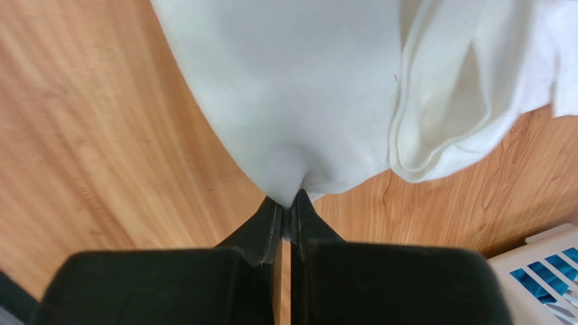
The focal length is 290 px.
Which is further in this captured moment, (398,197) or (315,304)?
(398,197)

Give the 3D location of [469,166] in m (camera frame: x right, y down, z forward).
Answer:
(0.153, 0.004, 0.239)

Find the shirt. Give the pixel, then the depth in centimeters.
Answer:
[298, 81], 15.6 centimeters

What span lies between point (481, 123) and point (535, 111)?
2.70 inches

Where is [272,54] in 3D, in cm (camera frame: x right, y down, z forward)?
(-0.6, -5.3, 14.5)

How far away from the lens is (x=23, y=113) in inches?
5.02

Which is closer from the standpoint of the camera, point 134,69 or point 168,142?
point 134,69

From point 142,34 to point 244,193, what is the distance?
10.4 cm

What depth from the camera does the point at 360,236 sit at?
0.812 feet

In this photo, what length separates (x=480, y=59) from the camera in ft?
0.580

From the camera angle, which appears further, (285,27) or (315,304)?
(285,27)

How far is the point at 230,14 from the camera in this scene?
0.130m

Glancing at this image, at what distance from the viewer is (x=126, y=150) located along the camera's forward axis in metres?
0.150

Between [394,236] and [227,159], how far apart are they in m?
0.175

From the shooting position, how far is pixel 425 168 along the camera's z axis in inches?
8.14

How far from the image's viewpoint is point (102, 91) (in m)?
0.132

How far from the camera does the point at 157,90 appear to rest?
0.455 feet

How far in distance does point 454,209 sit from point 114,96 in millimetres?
281
